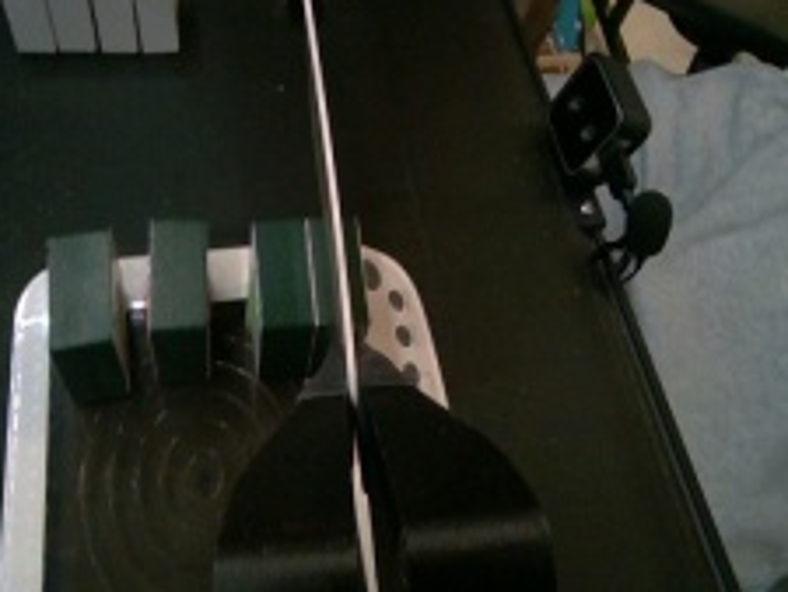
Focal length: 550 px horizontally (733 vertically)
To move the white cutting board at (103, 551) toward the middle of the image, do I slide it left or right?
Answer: right
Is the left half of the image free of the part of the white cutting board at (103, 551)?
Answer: no
